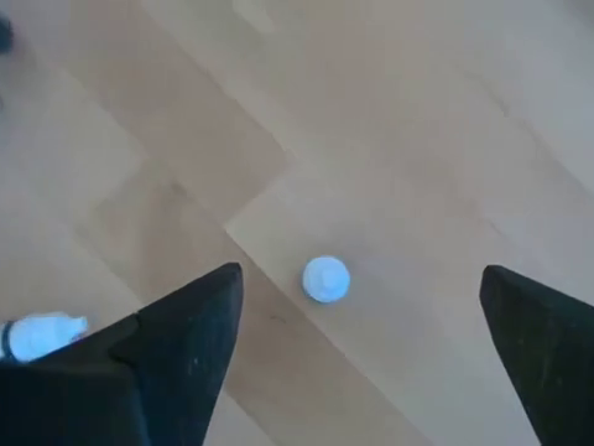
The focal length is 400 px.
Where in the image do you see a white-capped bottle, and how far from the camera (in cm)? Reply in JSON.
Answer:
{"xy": [326, 279], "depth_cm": 15.6}

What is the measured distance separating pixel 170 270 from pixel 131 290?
1.9 centimetres

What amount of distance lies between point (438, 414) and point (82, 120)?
0.707 feet

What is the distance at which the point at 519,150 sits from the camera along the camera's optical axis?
0.195 metres

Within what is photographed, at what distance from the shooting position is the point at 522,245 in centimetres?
18.8

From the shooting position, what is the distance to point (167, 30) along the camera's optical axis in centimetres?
20.5

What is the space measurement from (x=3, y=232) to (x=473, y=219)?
0.219 metres

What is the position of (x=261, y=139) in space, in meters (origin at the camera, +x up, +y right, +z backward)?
(0.040, -0.017, -0.197)

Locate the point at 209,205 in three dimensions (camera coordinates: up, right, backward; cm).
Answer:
(0.8, -4.1, -19.2)

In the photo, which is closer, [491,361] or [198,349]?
[198,349]

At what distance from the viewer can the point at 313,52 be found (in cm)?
20.3

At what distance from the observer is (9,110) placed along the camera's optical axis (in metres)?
0.199

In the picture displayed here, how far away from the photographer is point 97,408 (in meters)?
0.051

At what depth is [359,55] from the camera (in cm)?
20.3

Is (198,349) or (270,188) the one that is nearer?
(198,349)

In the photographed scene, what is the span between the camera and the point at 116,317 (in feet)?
0.607

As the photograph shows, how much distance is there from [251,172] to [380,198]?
63 mm
